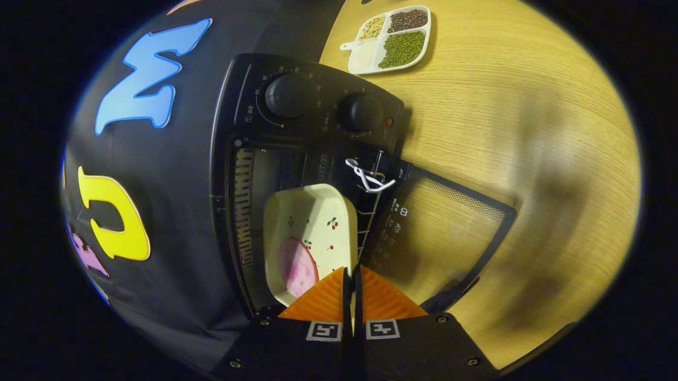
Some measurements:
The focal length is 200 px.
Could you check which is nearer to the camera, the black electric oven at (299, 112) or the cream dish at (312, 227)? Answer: the black electric oven
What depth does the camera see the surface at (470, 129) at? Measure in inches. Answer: about 5.5 in
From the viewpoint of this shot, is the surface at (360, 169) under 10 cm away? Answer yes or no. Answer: no
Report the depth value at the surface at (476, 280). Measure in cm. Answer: about 12.9 cm
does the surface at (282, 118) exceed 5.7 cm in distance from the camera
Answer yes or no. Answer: yes
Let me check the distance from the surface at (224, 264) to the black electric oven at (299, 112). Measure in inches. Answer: about 6.8 in
